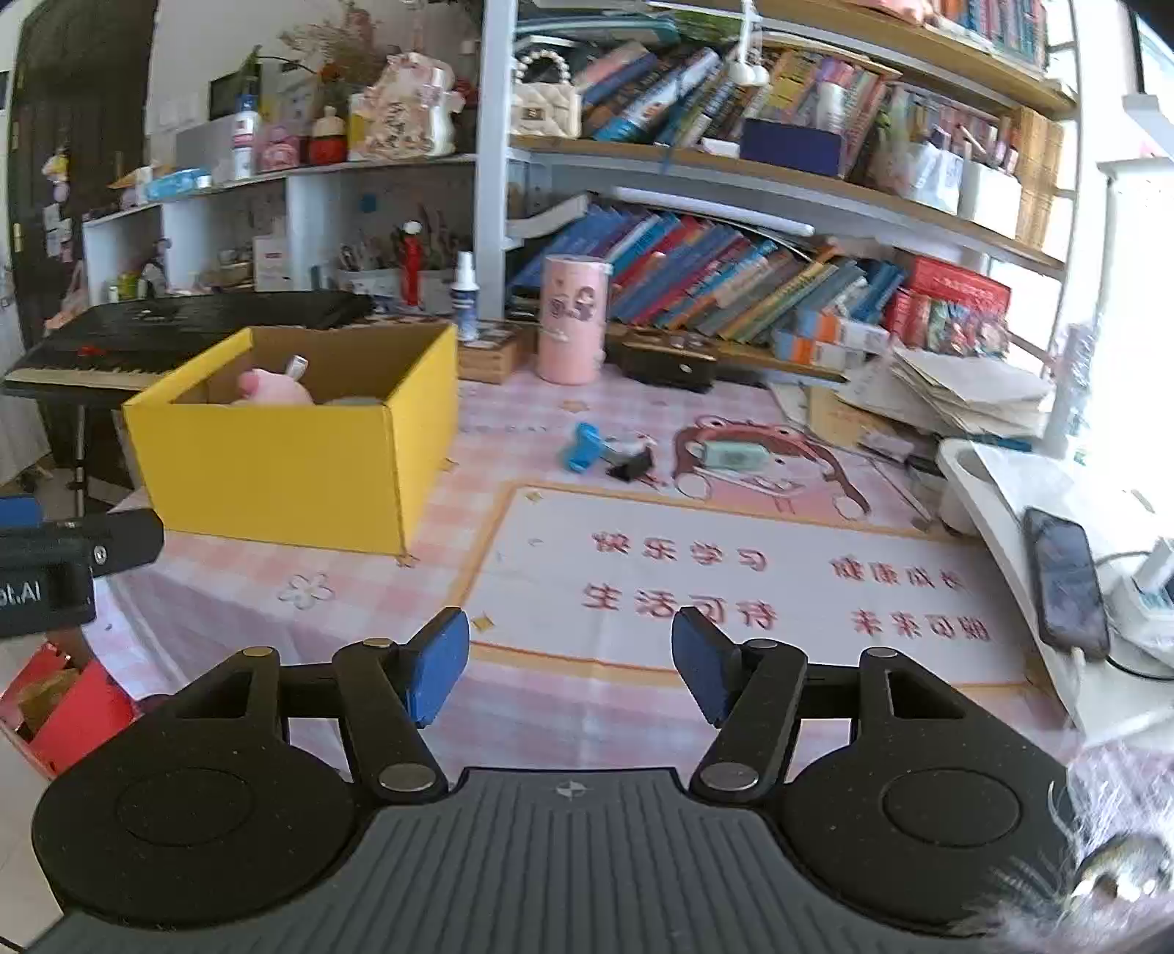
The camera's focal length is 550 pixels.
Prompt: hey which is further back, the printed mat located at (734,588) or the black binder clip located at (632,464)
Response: The black binder clip.

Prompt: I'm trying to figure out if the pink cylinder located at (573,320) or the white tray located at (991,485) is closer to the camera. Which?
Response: The white tray.

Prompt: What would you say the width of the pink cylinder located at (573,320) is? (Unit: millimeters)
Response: 85 mm.

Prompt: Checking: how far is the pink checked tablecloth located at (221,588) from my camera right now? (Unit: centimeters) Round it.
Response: 33 cm.

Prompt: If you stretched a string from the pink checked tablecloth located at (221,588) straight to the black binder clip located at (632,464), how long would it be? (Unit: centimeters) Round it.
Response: 35 cm.

